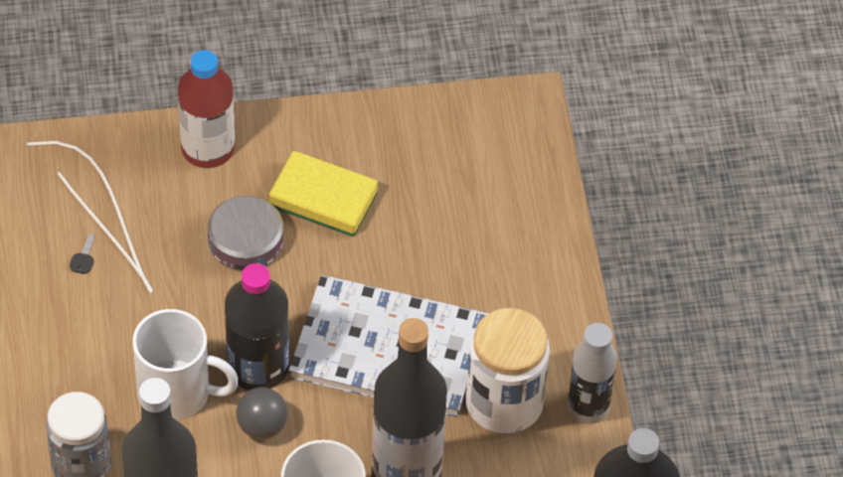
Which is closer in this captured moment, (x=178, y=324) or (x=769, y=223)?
(x=178, y=324)

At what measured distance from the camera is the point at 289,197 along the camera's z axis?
12.094ft

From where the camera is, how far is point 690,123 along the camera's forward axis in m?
4.548

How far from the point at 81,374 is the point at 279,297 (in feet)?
0.855

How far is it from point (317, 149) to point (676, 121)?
0.928m

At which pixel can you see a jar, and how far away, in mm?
(78, 436), 3407 mm

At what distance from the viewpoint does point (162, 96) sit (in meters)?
4.548

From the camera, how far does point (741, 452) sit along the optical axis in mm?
4247

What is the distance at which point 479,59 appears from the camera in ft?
15.098

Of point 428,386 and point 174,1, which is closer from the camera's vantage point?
point 428,386

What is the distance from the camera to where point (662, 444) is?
4251mm

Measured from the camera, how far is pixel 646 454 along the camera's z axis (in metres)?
3.176

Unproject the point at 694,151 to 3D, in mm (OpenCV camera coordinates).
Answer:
(381, -121, 4521)

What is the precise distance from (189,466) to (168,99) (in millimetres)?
1325

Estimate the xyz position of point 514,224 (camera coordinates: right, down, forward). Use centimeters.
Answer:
(10.6, -1.6, 370.5)

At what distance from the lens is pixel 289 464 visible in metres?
3.422

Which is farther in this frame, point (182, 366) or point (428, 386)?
point (182, 366)

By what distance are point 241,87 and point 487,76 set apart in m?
0.349
